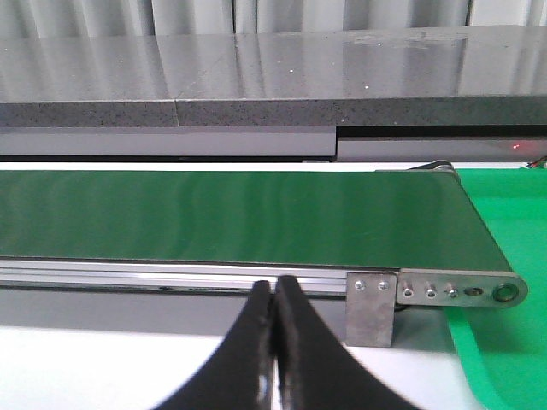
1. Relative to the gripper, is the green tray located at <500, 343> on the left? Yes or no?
no
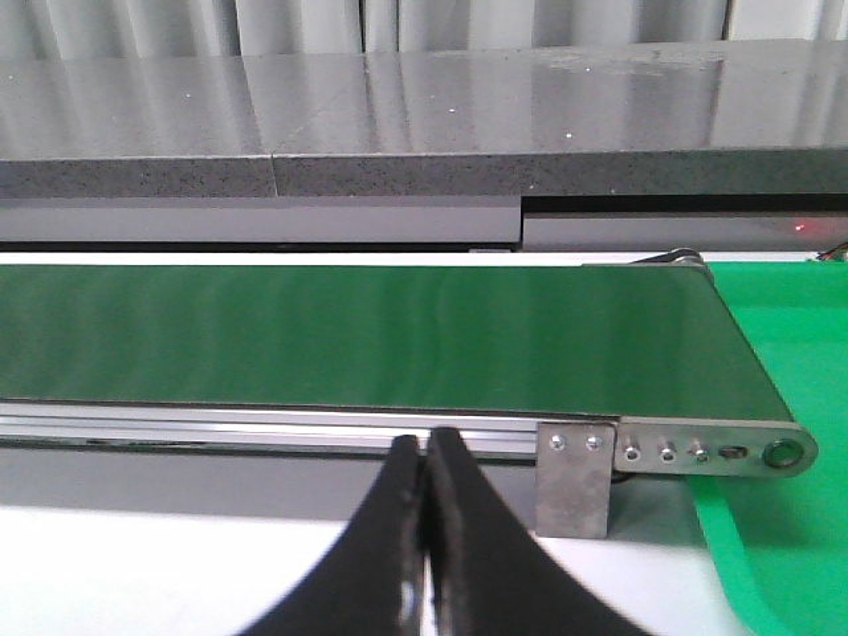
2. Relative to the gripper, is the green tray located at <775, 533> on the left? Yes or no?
no
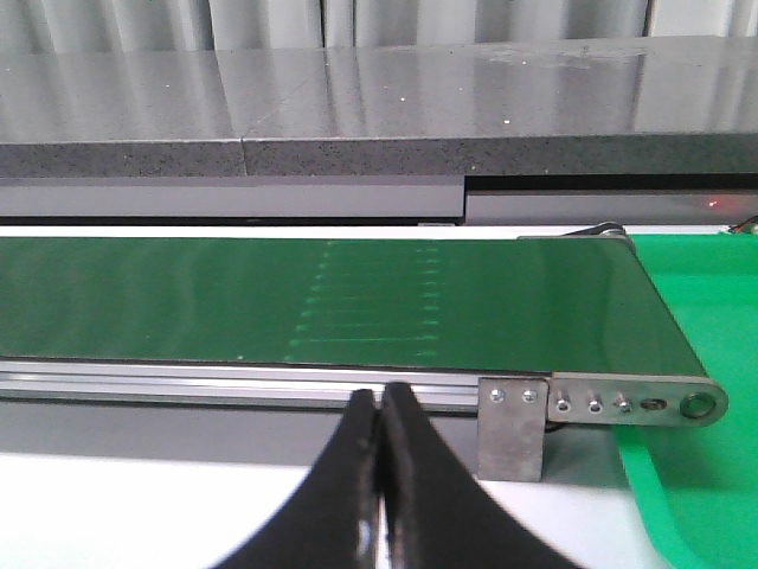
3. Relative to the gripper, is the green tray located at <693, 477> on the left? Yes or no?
no
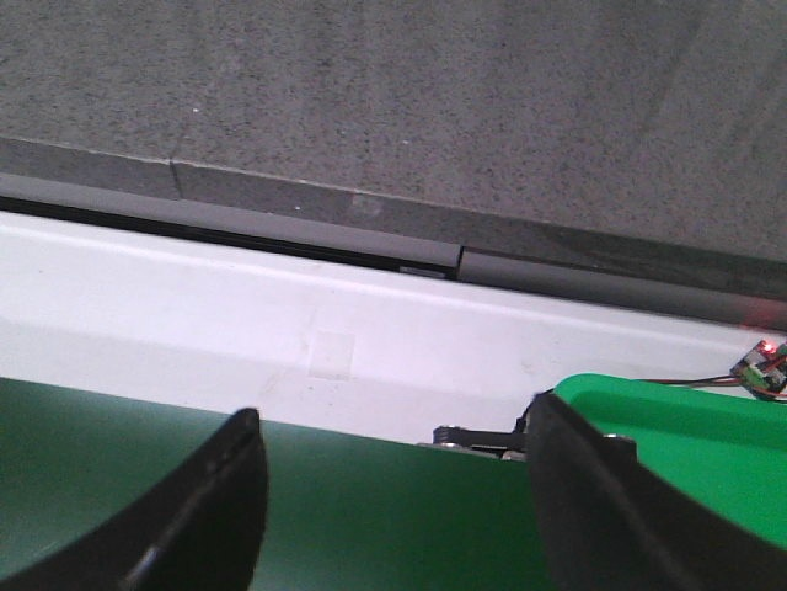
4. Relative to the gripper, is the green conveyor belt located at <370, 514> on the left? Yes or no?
yes
